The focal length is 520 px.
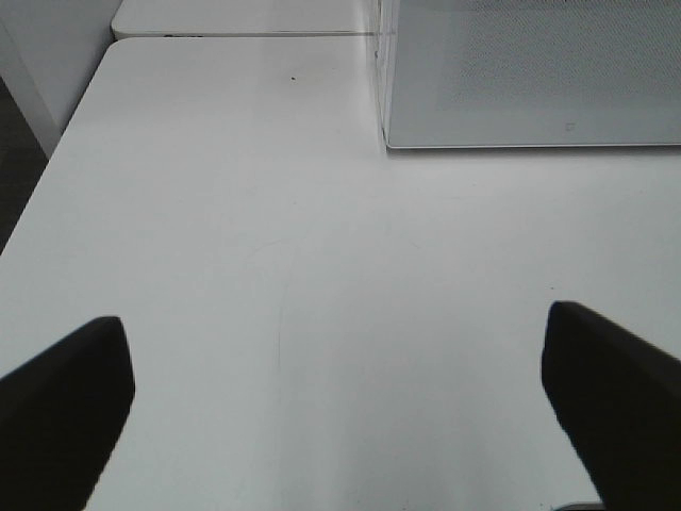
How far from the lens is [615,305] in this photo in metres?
0.43

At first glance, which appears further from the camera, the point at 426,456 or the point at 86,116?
the point at 86,116

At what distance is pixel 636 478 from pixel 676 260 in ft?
1.43

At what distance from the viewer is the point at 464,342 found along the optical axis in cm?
40.6

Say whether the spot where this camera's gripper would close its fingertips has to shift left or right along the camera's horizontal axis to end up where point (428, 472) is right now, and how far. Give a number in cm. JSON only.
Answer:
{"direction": "right", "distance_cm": 5.9}

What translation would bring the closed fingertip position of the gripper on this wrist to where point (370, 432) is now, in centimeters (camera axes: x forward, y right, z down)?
(24.0, 2.2, 10.5)

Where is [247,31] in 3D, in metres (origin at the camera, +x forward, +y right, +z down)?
(0.712, -0.123, -0.271)

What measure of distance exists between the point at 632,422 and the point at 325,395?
1.004ft

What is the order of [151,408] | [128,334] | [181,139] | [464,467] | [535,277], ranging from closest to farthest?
[464,467]
[151,408]
[128,334]
[535,277]
[181,139]

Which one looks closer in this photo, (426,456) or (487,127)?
(426,456)

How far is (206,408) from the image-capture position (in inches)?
14.72

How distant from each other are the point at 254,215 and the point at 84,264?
152mm

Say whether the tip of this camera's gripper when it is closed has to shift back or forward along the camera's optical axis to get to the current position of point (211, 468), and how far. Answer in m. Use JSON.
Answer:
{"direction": "forward", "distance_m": 0.226}

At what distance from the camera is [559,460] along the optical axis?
0.35m

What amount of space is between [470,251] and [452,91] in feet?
0.49

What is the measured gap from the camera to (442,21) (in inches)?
16.95

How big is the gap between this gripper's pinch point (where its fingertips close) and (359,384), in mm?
275

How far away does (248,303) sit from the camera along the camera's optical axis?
430mm

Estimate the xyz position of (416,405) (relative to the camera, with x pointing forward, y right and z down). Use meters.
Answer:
(0.374, 0.055, 0.122)

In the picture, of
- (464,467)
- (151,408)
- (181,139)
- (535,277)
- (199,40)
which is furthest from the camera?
(199,40)

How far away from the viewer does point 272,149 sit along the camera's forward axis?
556mm

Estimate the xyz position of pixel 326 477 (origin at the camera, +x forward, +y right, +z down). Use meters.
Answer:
(0.343, -0.008, 0.159)

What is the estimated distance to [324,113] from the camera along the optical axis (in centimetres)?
59.5

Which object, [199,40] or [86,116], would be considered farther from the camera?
[199,40]

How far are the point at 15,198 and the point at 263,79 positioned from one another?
110.9cm

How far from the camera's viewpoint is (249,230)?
0.48 m

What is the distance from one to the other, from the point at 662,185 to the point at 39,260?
58.0 centimetres
